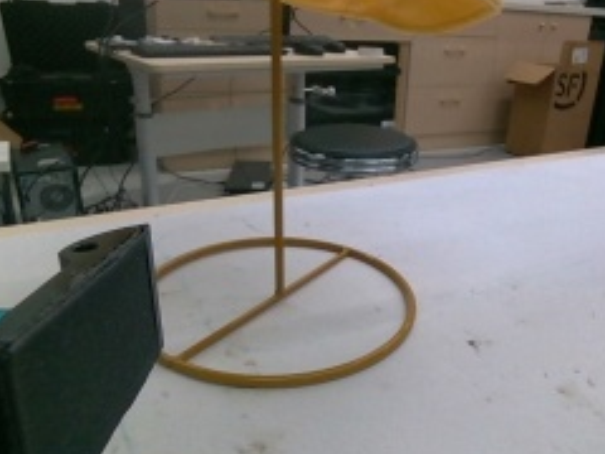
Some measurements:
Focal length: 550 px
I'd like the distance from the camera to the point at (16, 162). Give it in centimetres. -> 165.6 centimetres.
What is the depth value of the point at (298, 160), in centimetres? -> 131.3 centimetres.
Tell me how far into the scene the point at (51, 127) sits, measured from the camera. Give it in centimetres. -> 270.0 centimetres.
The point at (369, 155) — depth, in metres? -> 1.281 metres.
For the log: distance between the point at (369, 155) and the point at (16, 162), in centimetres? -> 104.9 centimetres.
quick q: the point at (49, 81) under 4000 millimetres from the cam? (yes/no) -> Yes.
